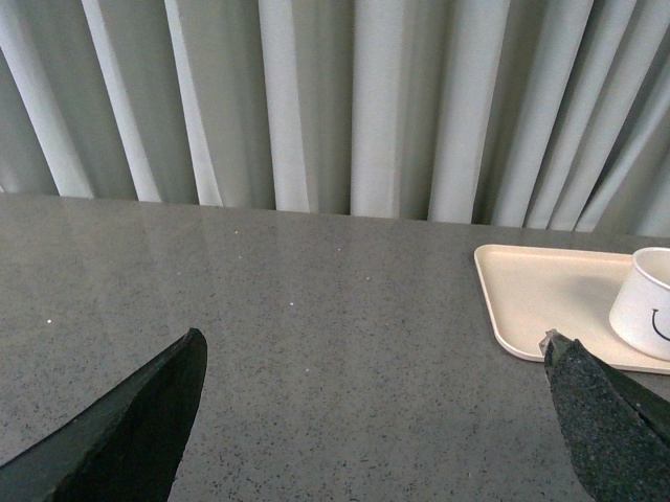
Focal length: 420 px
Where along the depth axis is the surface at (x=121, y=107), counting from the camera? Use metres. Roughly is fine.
0.64 metres.

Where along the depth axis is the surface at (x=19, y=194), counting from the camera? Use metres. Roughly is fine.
0.80 metres.

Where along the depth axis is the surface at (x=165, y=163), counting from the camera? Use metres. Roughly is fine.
0.72 metres.

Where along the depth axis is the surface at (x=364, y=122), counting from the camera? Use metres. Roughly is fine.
0.62 metres.

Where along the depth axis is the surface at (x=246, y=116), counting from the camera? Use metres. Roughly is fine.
0.67 metres.

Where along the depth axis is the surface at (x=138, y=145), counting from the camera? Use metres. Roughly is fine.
0.68 metres.

